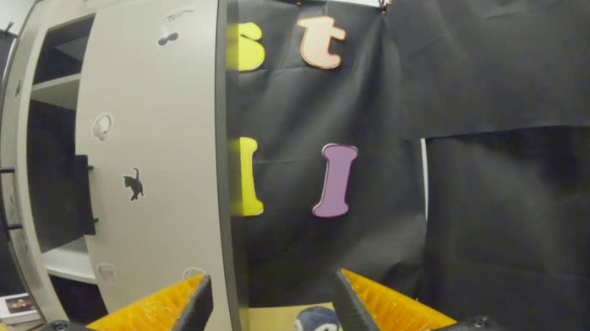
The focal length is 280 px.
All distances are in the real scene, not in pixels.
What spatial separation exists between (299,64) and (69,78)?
72.8 centimetres

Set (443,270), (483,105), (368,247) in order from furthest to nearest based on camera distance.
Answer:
1. (368,247)
2. (443,270)
3. (483,105)

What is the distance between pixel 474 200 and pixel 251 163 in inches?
28.51

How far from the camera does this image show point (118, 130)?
0.346 meters

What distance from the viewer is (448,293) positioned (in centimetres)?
73.7

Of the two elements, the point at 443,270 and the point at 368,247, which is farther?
the point at 368,247

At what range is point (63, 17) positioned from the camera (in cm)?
31.7

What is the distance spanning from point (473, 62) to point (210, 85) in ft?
2.334

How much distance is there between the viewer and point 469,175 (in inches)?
26.93

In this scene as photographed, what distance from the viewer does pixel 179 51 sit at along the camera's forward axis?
35.8 cm

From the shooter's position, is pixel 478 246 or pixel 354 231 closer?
pixel 478 246

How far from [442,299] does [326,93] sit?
940 millimetres

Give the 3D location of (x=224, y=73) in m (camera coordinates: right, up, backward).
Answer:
(-0.102, 0.158, -0.370)

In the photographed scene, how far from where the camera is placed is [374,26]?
0.915 meters

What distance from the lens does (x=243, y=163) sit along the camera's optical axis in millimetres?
873

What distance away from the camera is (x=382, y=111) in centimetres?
92.0

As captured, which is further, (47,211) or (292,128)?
(292,128)

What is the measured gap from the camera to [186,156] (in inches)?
14.34

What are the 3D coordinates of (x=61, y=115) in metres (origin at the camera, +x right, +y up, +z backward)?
(-0.610, 0.158, -0.501)

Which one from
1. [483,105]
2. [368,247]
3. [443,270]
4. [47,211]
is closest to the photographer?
[47,211]

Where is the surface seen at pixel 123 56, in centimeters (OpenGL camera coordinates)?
(-27.4, 20.7, -34.3)

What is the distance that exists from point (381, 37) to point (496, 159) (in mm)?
666

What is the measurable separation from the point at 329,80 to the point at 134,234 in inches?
31.91
